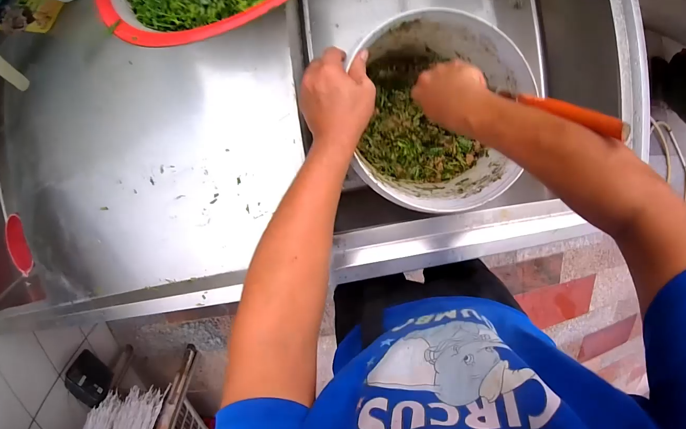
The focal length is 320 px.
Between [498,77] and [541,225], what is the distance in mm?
273

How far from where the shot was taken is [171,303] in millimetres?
537

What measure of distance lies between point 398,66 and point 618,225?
58.3 cm

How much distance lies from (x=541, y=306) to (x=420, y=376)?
161.2cm

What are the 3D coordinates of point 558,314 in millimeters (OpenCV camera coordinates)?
(1247, 570, 1510)

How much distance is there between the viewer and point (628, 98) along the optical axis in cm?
41.9

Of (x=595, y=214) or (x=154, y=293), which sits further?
(x=154, y=293)

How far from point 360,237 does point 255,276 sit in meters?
0.244

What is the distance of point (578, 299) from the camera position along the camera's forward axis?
1.481 metres

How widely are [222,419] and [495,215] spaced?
19.09 inches

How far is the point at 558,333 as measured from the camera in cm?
152.3

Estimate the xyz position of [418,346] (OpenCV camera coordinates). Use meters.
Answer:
(0.062, 0.112, 0.252)

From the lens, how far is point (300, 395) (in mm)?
243

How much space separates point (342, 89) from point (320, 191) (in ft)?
0.392

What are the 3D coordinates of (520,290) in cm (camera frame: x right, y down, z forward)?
(90.7, 38.3, 144.2)

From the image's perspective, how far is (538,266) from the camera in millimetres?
1384

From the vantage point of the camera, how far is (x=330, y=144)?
354 millimetres

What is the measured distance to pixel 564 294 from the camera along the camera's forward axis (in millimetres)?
1435

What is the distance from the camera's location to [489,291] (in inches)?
21.55
